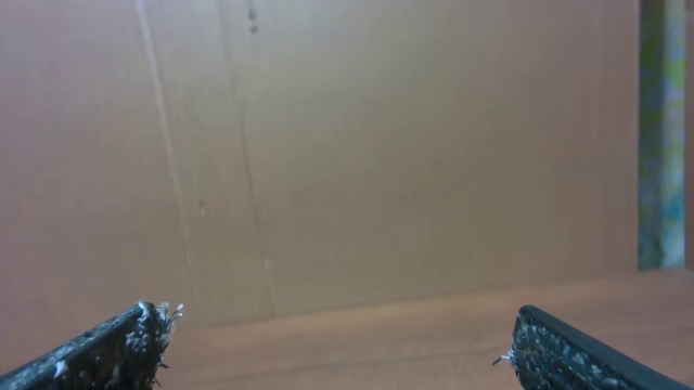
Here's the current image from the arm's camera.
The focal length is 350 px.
Range to the point at (406,232)?
1: 0.630 meters
2: 0.338 meters
3: 0.181 meters
1
Let me know the depth of the point at (158,131).
1: 0.304 meters
2: 0.148 meters
3: 0.072 meters
4: 0.624 meters
4
How much farther from the camera is the point at (58,317) than the point at (365,353)?
1: 0.044 meters
2: 0.351 meters
3: 0.176 meters
4: 0.088 meters
3
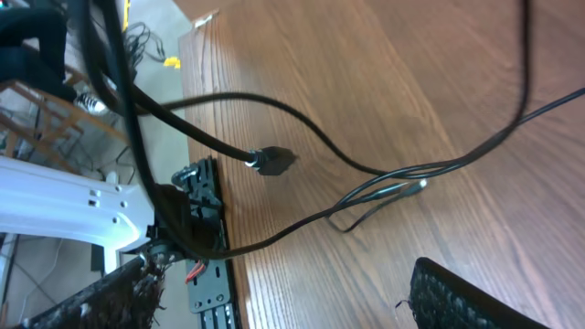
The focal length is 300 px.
Range to the point at (483,53)?
1: 0.196 meters
2: 0.445 meters
3: 0.295 meters
2
Let me know the depth of the point at (426,218).
1: 0.385 meters
2: 0.820 meters
1
